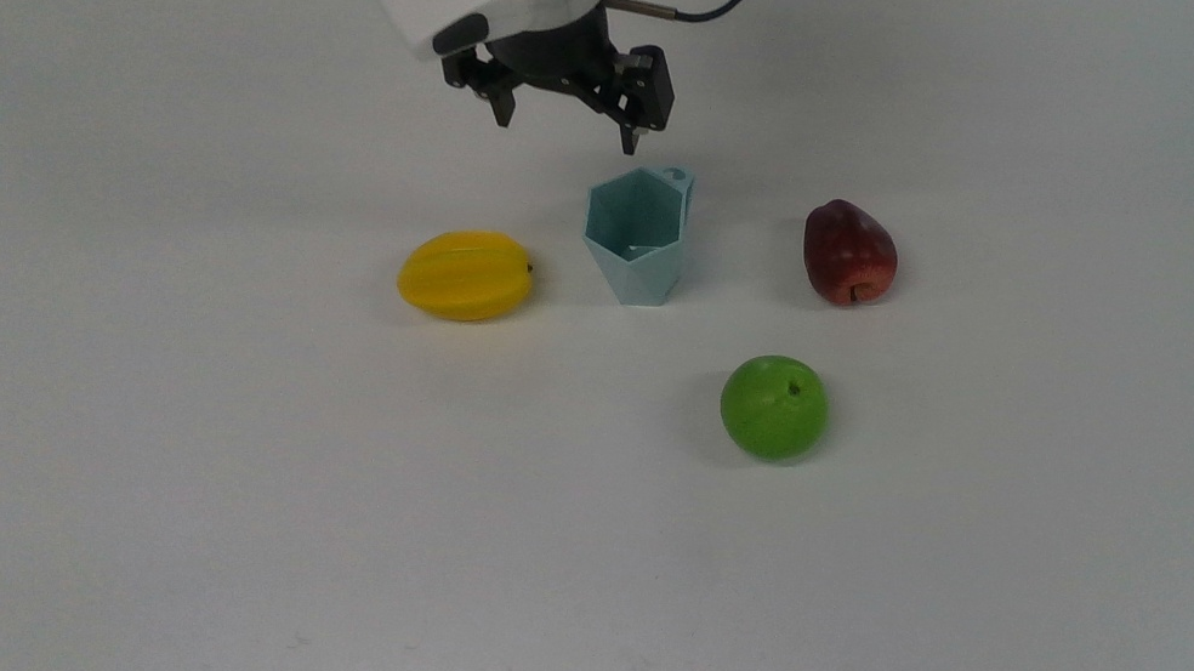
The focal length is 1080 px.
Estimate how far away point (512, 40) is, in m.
0.632
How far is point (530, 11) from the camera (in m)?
0.593
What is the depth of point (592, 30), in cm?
64.7
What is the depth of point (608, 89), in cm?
72.0
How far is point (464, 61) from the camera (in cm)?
70.9
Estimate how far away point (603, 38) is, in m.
0.669
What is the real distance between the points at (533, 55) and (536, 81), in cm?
7.5
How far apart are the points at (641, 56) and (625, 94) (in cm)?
5.5
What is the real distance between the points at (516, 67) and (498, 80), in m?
0.061
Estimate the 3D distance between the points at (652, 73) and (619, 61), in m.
0.022
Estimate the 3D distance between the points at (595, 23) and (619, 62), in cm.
4.4
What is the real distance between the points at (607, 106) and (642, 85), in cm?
3.7
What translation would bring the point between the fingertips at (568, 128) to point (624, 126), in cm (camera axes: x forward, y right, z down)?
-4.4, 4.6, 0.6
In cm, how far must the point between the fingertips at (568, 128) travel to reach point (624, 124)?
6.5
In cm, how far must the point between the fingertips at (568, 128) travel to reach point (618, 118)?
6.7
